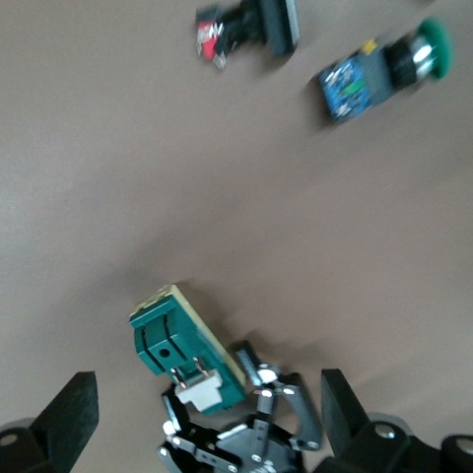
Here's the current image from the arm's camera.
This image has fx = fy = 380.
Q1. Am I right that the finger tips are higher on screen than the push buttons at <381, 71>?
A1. no

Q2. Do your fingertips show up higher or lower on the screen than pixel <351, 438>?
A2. higher

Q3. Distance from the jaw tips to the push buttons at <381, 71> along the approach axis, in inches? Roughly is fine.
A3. 4 in

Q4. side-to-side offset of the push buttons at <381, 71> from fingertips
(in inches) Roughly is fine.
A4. 4 in right

